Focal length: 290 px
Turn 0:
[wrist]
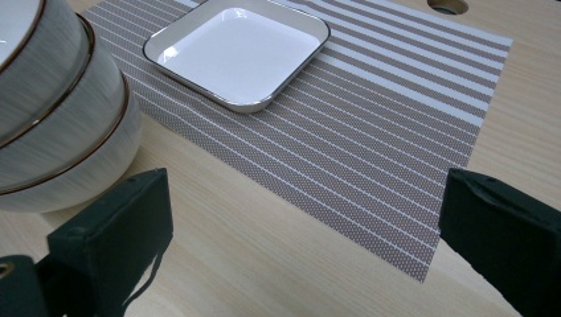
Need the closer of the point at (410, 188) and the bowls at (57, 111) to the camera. Closer: the bowls at (57, 111)
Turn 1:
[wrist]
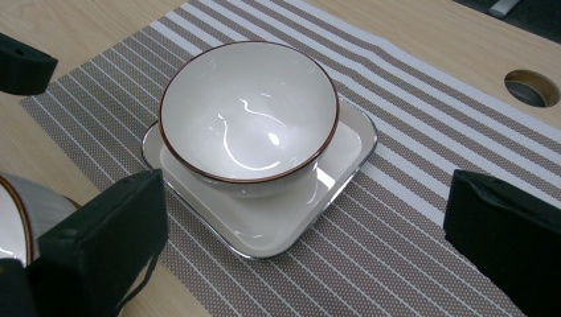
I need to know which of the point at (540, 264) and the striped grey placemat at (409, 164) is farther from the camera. I think the striped grey placemat at (409, 164).
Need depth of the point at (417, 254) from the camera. Approximately 20.4 centimetres.
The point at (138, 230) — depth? It's about 7.1 centimetres away.
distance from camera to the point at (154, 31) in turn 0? 32.8 centimetres or so.
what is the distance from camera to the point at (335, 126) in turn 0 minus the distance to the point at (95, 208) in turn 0 The point at (335, 126) in turn 0 is farther by 18.4 centimetres.
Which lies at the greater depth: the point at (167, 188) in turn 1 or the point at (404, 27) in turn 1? The point at (404, 27) in turn 1, it's more distant.
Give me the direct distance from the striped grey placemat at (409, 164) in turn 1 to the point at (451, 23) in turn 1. About 20.9 centimetres apart.
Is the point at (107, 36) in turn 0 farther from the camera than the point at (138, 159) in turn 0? Yep
